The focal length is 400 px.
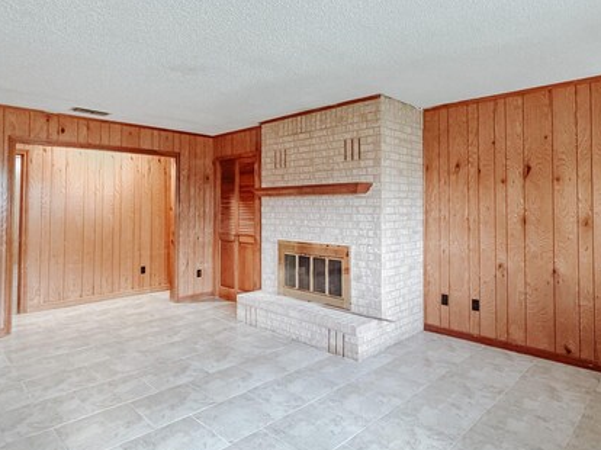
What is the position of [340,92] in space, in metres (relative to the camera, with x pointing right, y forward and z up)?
(0.37, 3.77, 1.21)

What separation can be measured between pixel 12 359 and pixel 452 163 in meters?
4.51

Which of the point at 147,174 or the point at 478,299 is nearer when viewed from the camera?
the point at 478,299

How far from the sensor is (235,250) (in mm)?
5852

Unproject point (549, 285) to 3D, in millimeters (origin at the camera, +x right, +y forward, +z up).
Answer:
(2192, 3502, -536)

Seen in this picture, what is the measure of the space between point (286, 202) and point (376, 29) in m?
2.57

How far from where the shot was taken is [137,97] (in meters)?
3.94

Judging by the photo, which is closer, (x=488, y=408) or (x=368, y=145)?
(x=488, y=408)

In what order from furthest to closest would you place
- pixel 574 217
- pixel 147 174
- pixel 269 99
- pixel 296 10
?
pixel 147 174 > pixel 269 99 > pixel 574 217 > pixel 296 10

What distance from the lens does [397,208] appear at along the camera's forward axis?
398 cm

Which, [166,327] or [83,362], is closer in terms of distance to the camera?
[83,362]

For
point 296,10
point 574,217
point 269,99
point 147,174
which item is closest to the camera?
point 296,10

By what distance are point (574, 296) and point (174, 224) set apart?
4.82m

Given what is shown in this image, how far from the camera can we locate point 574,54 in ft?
9.25

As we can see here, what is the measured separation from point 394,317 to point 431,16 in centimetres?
262

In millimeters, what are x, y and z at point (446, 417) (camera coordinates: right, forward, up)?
(920, 2487, -1215)

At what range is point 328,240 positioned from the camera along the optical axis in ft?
14.0

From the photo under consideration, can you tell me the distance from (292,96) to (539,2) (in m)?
2.23

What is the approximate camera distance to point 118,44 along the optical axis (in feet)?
8.88

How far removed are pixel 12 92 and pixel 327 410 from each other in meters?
3.85

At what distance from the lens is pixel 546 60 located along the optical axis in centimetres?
292

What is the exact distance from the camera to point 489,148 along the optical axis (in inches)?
151

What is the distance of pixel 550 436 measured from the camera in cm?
228
